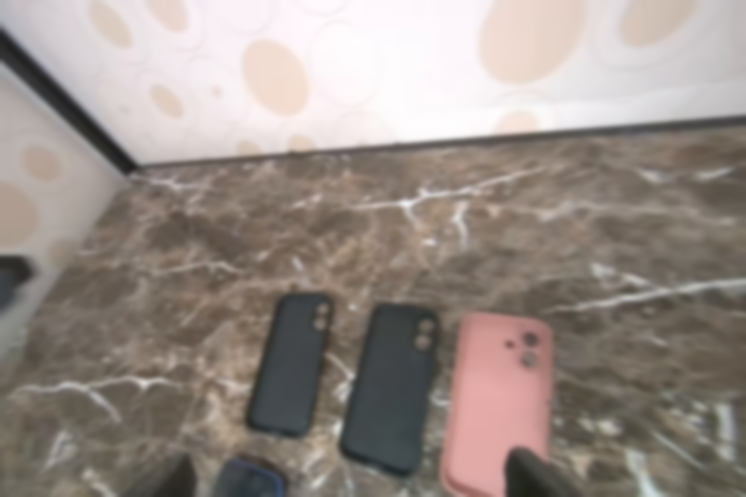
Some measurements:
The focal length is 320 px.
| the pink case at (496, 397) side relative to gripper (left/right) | right |
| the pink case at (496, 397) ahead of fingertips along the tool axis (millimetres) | 146 |
